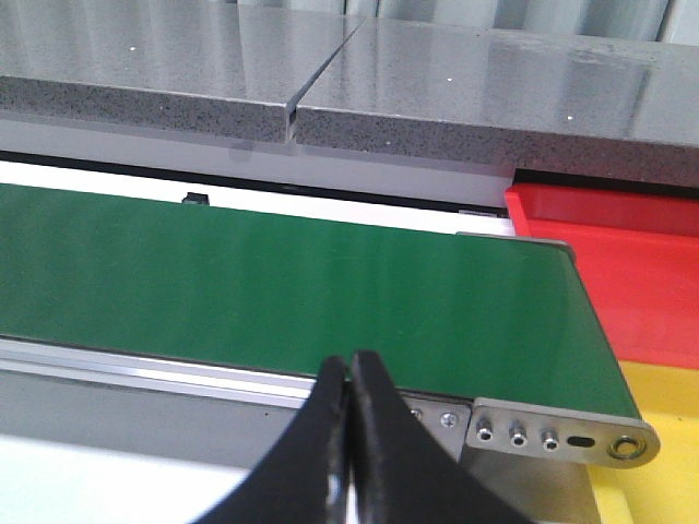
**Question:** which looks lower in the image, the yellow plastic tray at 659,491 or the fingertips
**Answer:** the yellow plastic tray at 659,491

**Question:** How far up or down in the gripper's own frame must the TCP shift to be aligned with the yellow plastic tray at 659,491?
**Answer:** down 14.8 centimeters

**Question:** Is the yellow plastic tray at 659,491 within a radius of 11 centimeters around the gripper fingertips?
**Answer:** no

